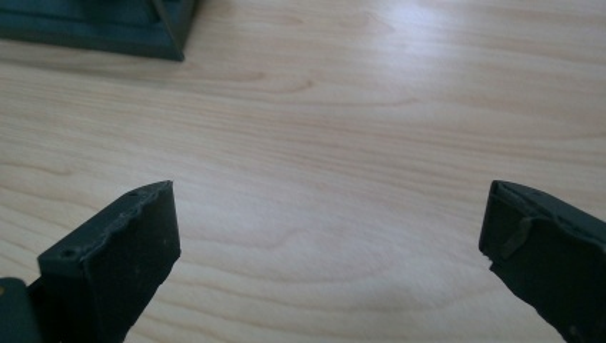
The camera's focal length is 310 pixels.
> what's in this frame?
A wrist camera view of a pale wood-grain surface, with two dark gripper fingers at the lower edges and part of a dark object in the top left corner.
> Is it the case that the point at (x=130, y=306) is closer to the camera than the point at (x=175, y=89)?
yes
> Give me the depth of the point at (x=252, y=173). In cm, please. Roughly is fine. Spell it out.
seventeen centimetres
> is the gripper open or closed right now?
It's open, with a wide gap between the two fingers.
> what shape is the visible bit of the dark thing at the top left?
It's angular, with straight edges meeting at a corner.
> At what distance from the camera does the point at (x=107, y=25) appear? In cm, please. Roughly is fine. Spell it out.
twenty-one centimetres
